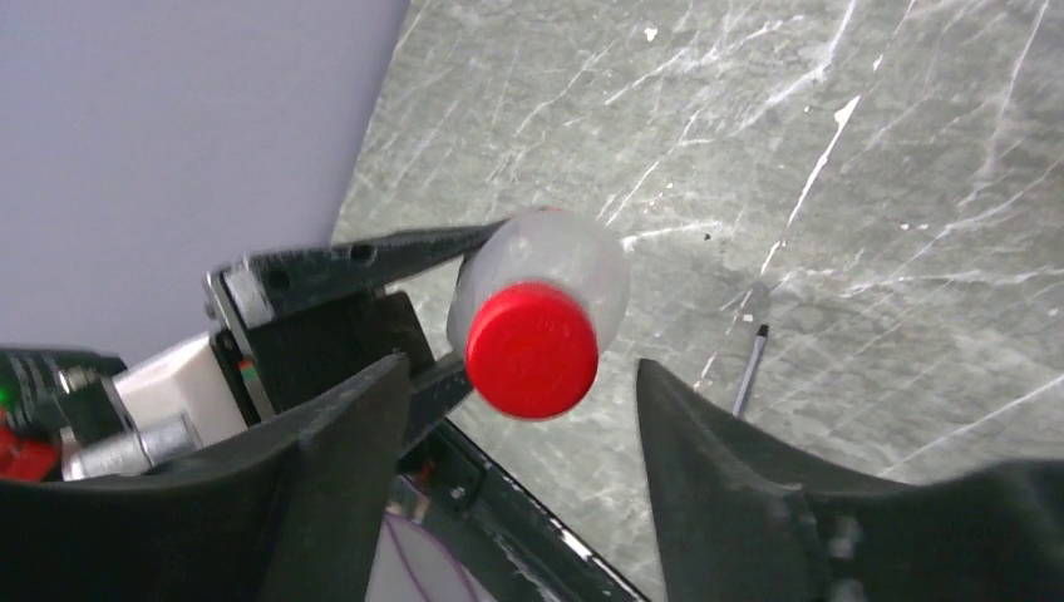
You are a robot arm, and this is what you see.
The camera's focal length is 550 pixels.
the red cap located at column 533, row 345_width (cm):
3.2
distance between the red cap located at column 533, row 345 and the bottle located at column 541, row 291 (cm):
1.3
